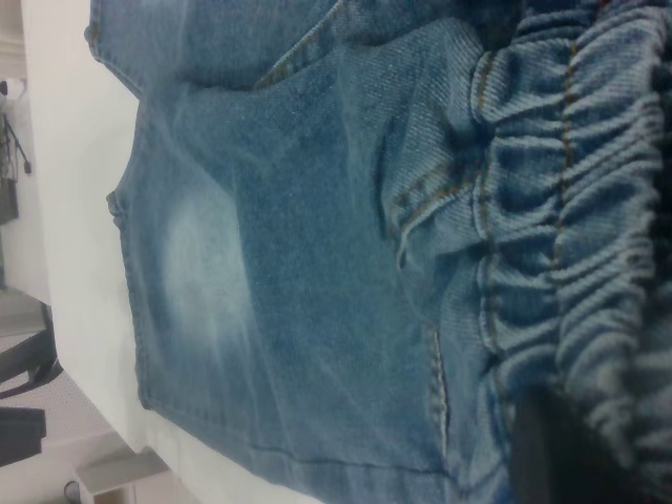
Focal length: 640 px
Query: Depth of the spot at (85, 352) from the viewer?
Result: 27.8 in
Query: depth from camera for the spot at (111, 461)
Result: 137.9 in
Query: camera to the spot at (49, 51) distance pls
Result: 27.5 in
Query: Find the distance between the spot at (81, 238) and the camera.
Result: 26.1 in
Query: Camera distance of the spot at (86, 154)?
Result: 23.7 in
Query: What depth would a depth sensor at the camera report for the spot at (63, 132)?
Result: 26.8 in
Query: How far away from the viewer does the spot at (533, 105) sit?
Result: 5.9 in
